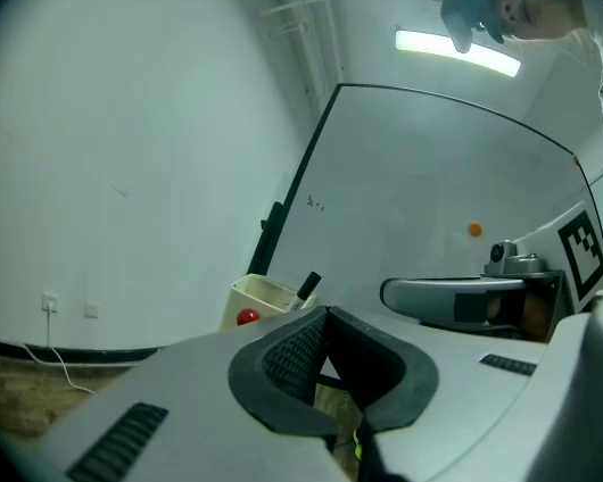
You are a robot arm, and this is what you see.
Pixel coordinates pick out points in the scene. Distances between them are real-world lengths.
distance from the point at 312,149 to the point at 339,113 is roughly 19 centimetres
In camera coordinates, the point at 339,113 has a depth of 47 centimetres.
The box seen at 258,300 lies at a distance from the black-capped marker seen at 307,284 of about 8 centimetres.
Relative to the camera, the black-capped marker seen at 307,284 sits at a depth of 24 centimetres.
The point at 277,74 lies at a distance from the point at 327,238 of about 229 centimetres.
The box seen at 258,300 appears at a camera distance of 26 centimetres.
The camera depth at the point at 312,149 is 44 centimetres.
